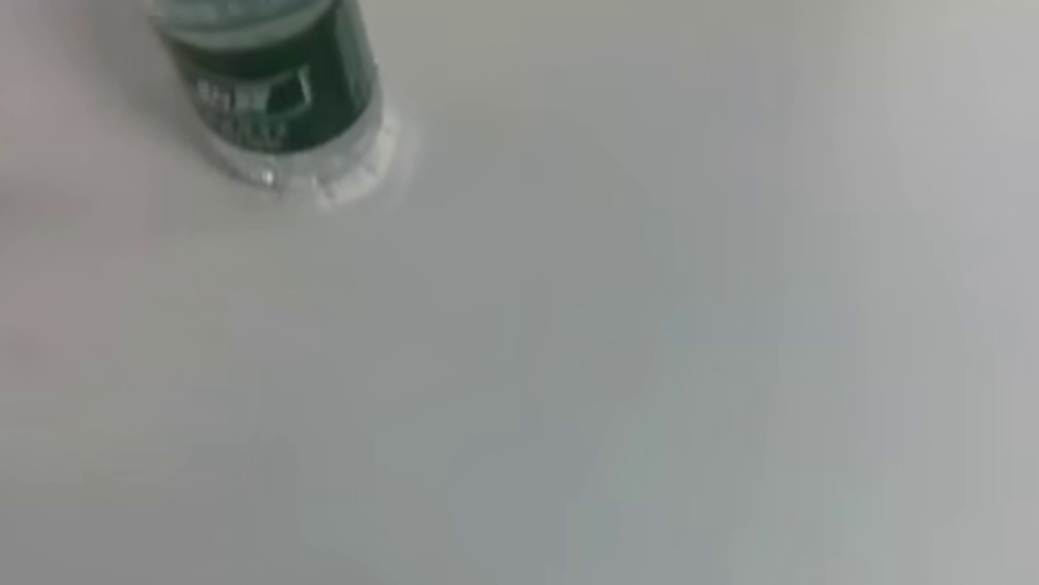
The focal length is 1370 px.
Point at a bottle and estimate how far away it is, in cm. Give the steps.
Position in the image: (259, 21)
Opposite edges: (183, 82), (357, 6)
Apparent span = √((357 - 183)² + (82 - 6)²) = 190 px
True span ≈ 5.7 cm
Depth = focal length · true span / apparent span = 1370 · 5.7 / 190 = 41.1 cm
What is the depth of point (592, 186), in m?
0.475
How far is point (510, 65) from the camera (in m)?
0.493
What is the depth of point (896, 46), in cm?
50.1
